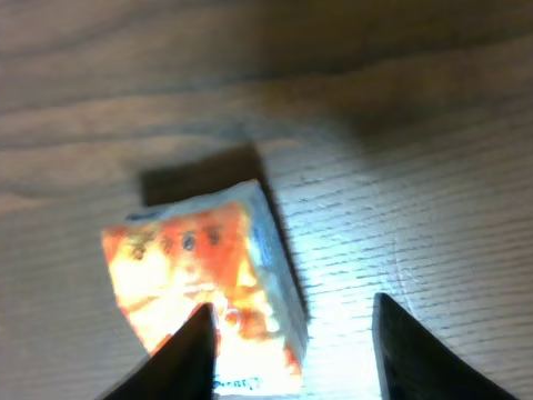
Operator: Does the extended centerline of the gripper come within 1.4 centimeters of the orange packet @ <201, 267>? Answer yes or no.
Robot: No
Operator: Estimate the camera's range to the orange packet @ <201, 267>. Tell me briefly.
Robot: 11 centimeters or so.
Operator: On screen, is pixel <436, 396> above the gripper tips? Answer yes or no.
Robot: No.
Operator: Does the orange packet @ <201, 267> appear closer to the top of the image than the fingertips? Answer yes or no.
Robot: Yes.
